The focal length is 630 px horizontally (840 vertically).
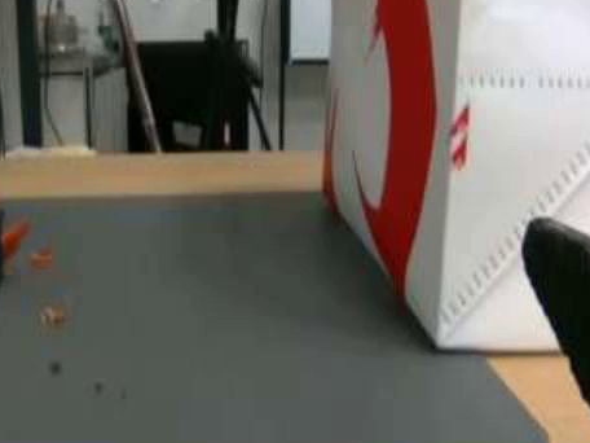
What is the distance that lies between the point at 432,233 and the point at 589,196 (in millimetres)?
65

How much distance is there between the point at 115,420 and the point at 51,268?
7.25 inches

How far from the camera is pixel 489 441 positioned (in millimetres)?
235

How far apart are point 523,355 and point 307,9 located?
2.422 metres

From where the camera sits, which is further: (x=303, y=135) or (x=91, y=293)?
(x=303, y=135)

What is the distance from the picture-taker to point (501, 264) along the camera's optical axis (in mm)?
288

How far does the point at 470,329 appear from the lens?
0.289 meters

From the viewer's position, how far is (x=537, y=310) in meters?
0.291

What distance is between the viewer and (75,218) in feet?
1.686

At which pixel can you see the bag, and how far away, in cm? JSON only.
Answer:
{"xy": [569, 21], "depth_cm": 27.5}

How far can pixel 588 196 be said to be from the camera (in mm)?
286

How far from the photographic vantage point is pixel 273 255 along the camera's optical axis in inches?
17.02

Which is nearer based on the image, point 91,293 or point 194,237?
point 91,293

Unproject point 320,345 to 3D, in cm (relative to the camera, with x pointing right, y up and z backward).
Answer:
(1.1, -4.4, -30.2)

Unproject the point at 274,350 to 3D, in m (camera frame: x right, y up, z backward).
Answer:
(-0.011, -0.045, -0.296)

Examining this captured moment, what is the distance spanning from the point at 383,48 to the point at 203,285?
0.146 m

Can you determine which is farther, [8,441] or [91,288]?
[91,288]

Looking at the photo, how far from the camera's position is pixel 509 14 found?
0.891 feet
